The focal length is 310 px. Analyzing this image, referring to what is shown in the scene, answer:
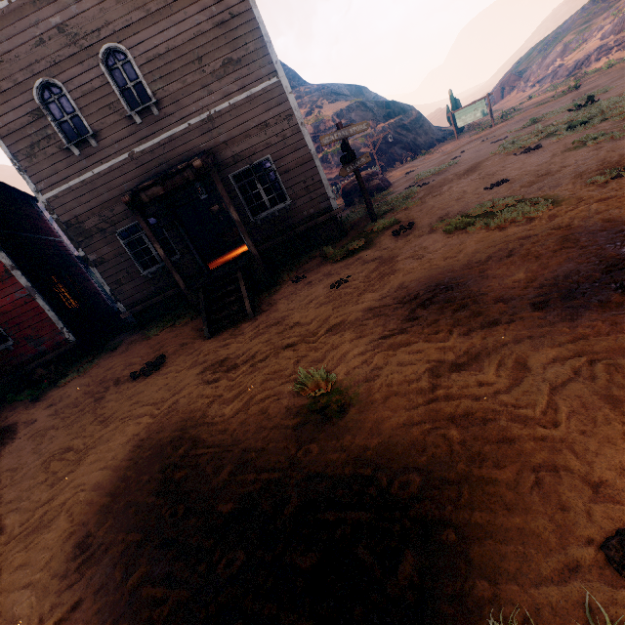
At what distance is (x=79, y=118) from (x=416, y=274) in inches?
654

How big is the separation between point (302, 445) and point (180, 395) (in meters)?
3.08

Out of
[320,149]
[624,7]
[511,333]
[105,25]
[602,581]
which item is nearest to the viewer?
[602,581]

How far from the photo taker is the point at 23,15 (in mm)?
7898

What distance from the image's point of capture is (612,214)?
14.6ft

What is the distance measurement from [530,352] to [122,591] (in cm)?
398

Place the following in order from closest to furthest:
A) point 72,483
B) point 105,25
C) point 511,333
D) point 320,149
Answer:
point 511,333 → point 72,483 → point 105,25 → point 320,149

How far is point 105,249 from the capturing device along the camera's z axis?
32.6ft

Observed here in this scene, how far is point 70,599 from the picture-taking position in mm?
2609

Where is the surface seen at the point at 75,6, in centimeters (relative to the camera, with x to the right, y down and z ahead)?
(-604, -780, 796)

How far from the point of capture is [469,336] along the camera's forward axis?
3404 millimetres

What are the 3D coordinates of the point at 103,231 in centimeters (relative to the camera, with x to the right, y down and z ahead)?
(-654, -252, 976)

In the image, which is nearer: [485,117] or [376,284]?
[376,284]

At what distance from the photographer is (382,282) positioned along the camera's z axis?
5.78 meters

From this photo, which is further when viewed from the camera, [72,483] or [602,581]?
[72,483]

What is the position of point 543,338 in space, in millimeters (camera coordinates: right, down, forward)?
(2177, 244, 2945)

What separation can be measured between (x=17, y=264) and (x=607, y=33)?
50.3m

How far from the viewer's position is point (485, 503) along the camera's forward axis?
1.92 meters

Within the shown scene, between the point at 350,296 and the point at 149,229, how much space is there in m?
5.79

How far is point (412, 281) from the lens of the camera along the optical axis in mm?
5273

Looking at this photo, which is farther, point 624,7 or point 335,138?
point 624,7

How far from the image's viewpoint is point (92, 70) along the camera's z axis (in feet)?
27.7

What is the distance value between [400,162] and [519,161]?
1719 centimetres
